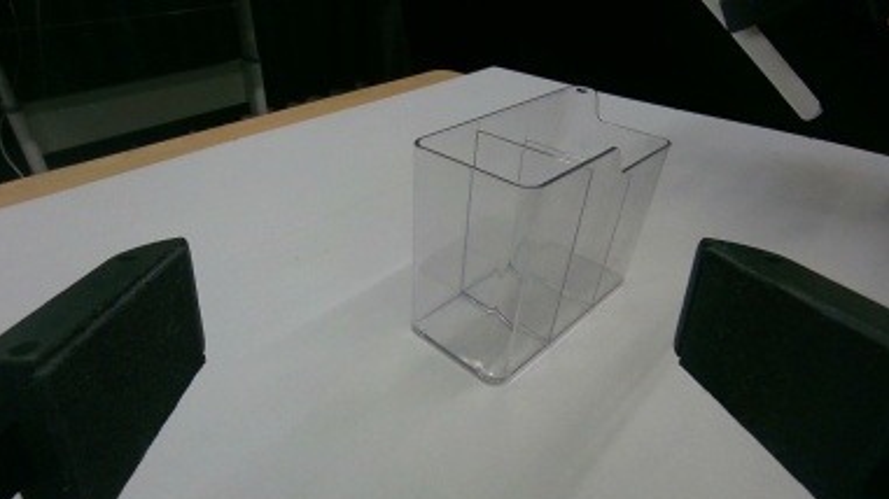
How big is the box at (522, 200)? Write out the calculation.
Physical size ≈ 15.8 cm
Opposite edges: (464, 366), (563, 86)
Size in the image = √((563 − 464)² + (366 − 86)²) = 297 px
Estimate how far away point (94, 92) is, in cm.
160.1
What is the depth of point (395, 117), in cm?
53.6
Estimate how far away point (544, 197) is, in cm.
18.2
